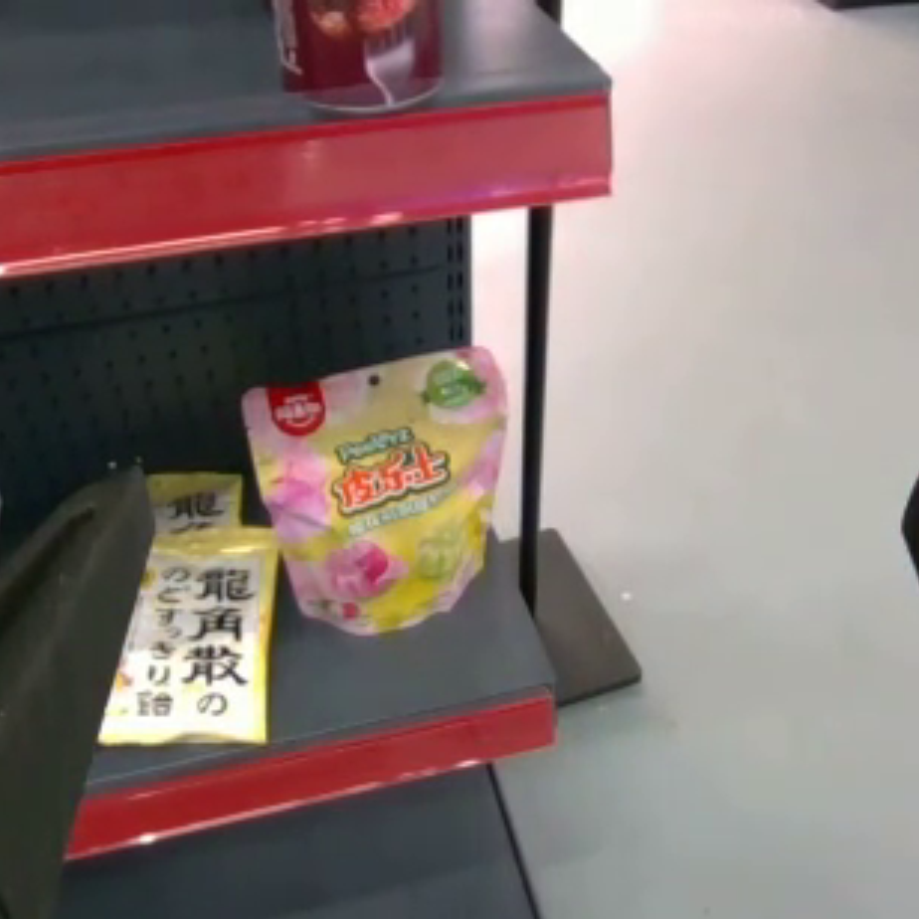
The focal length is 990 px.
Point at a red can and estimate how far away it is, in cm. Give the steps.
Position in the image: (362, 46)
Edge pixels: (281, 56), (440, 56)
Apparent size = 440 - 281 = 159 px
Actual size ≈ 6.0 cm
Depth = focal length * actual size / apparent size = 990 * 6.0 / 159 = 37.4 cm
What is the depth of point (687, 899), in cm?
114.4
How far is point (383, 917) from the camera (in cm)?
100.2
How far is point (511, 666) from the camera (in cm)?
71.9
